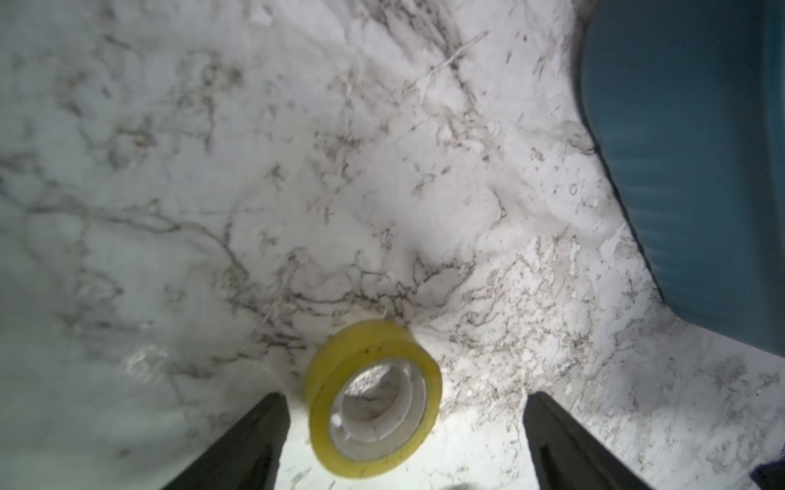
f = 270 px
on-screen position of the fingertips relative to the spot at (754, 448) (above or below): above
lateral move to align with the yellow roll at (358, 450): left by 15 mm
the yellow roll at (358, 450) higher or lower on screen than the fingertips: lower
